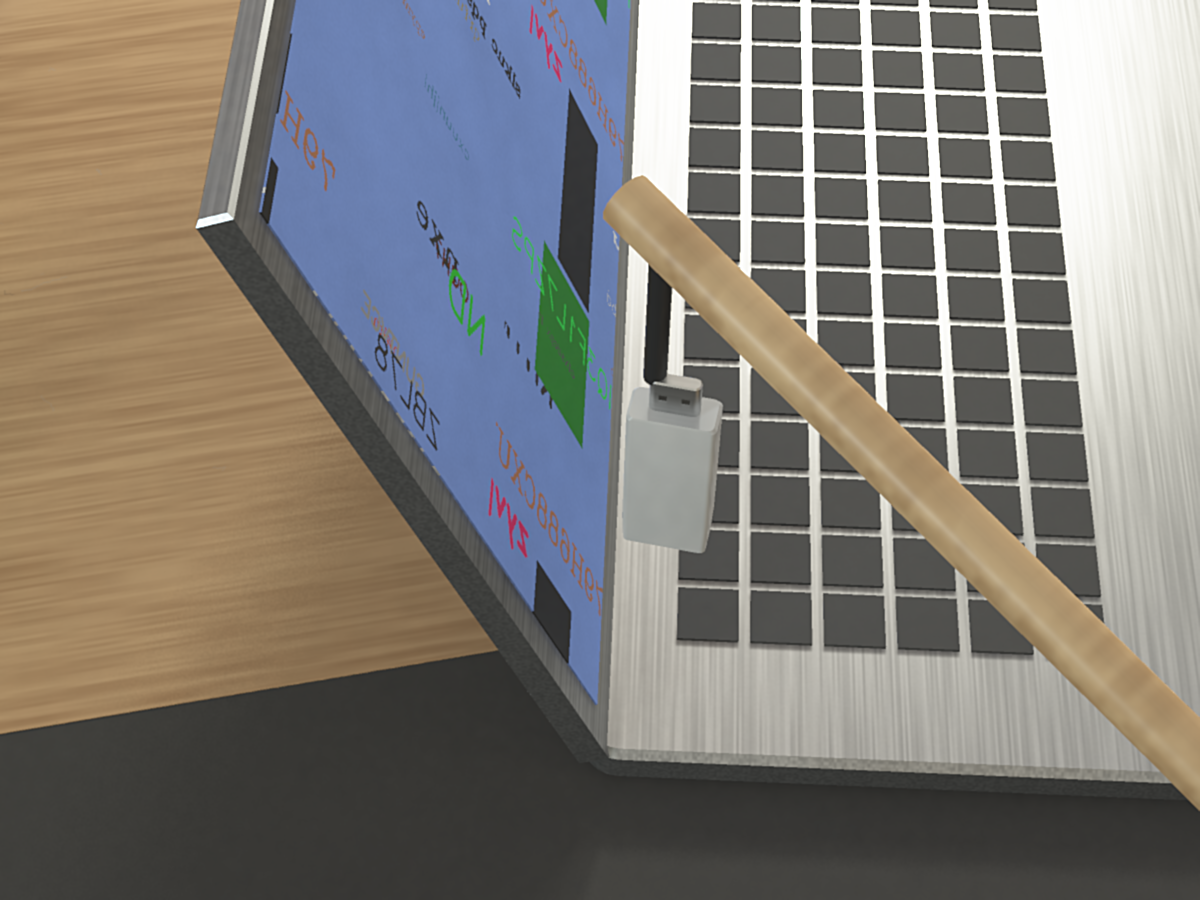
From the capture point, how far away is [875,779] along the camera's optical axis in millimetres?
602

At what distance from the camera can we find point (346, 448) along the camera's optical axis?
671 mm

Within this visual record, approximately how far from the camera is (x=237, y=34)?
483 mm

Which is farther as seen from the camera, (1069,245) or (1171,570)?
(1069,245)

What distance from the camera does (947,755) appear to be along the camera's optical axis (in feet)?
1.966

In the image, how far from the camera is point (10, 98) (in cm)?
75.5

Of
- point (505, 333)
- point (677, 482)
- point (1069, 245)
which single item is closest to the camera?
point (677, 482)

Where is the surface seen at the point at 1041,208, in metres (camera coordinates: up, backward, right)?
(0.072, -0.715, 0.132)

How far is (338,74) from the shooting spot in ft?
1.679

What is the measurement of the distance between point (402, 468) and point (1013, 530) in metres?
0.203

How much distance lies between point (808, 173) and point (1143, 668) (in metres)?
0.419

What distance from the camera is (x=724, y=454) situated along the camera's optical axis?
0.656 m

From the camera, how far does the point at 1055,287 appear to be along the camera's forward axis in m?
0.695

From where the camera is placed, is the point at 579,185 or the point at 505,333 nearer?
the point at 505,333

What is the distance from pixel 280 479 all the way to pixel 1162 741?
385mm

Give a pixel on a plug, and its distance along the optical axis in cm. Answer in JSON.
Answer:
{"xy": [670, 464], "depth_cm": 38.2}

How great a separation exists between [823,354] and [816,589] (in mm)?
298

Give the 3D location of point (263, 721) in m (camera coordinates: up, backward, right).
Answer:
(-0.070, -0.617, -0.087)
